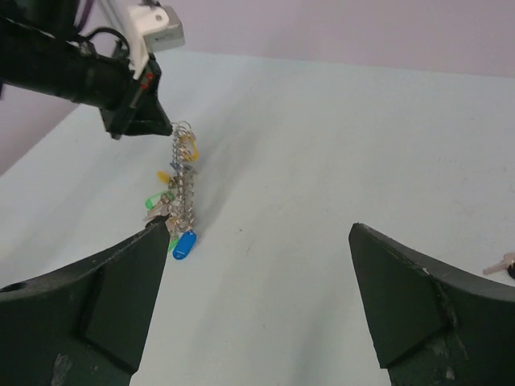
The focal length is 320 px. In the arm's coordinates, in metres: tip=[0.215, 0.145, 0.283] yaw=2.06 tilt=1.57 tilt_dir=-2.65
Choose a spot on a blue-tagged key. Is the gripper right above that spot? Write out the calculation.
Blue-tagged key: at (185, 244)
Going straight down, the gripper lands at: (309, 358)
Error right in the image ~ -0.167 m
Error up in the image ~ 0.155 m
Image right, in the arm's axes = (cos(yaw), sin(yaw)) = (cos(2.06), sin(2.06)) = (-0.470, 0.883)
Image up, in the arm's axes = (-sin(yaw), cos(yaw)) = (-0.883, -0.470)
Move = error right * image right + error up * image up = -0.167 * (-0.470, 0.883) + 0.155 * (-0.883, -0.470) = (-0.058, -0.220) m
Target = tip + move = (0.215, 0.145) + (-0.058, -0.220) = (0.157, -0.075) m
Distance to move = sqrt((-0.058)**2 + (-0.220)**2) = 0.228 m
Lined up (within 0.02 m)? 0.228 >= 0.02, so no
